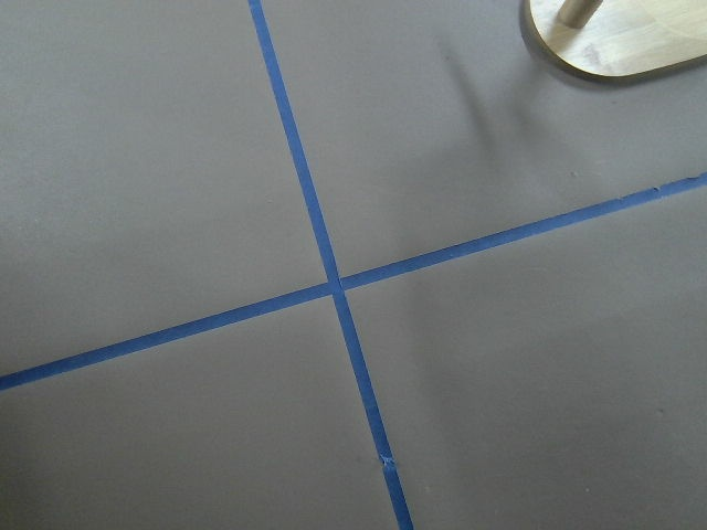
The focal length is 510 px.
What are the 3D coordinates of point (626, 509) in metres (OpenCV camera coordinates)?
(0.198, 0.176, 0.372)

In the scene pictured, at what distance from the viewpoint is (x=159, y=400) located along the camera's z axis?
378 millimetres

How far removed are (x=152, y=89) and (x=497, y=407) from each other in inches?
14.42

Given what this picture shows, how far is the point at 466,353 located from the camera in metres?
0.387

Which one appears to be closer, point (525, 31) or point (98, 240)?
point (98, 240)

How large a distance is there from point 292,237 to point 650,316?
281 mm

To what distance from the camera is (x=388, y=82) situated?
417mm

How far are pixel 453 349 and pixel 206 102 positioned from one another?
0.904 ft

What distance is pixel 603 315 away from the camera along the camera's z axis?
0.393 metres

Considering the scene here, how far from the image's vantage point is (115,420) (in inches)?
14.78

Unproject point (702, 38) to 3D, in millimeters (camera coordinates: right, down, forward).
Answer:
(288, -190, 422)

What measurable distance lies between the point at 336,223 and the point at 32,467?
28.4 centimetres

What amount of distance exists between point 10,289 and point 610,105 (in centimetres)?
49.3

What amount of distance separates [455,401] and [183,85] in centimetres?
32.7

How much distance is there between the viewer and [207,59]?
0.418 meters

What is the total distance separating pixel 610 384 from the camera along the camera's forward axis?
0.385 metres

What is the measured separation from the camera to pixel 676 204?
0.406 metres

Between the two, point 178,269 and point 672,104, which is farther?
point 672,104

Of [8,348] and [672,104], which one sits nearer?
[8,348]

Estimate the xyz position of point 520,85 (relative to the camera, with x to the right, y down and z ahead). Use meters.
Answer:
(0.136, -0.149, 0.418)

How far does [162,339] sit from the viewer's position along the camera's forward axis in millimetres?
385
